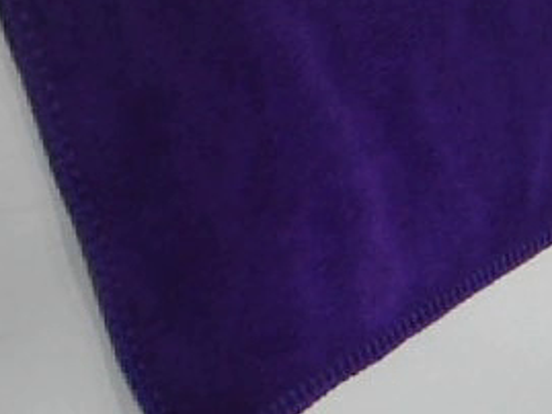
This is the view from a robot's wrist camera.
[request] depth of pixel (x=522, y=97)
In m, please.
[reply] 0.247 m
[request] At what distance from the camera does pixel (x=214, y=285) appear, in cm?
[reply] 19.4 cm
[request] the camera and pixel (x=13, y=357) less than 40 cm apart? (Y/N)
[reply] Y
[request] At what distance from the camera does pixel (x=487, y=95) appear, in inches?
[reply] 9.4 in
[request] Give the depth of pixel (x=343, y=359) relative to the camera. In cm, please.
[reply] 21.5 cm
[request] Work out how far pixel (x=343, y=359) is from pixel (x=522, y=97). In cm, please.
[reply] 8.1 cm
